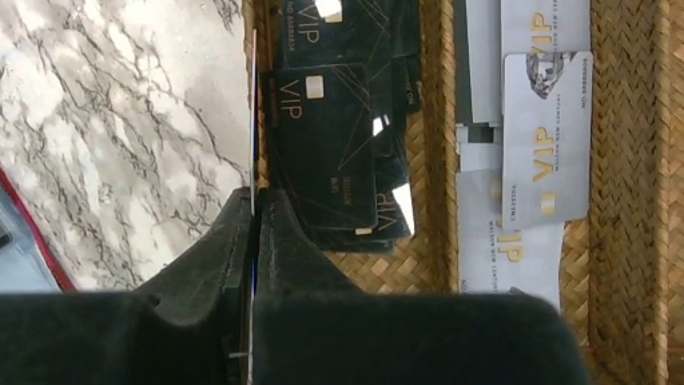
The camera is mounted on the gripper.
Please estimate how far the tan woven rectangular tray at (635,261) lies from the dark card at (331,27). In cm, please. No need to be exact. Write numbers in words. Eighteen centimetres.
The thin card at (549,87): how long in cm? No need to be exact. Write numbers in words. Eight centimetres.
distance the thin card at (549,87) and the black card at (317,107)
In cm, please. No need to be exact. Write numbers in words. Eleven centimetres.
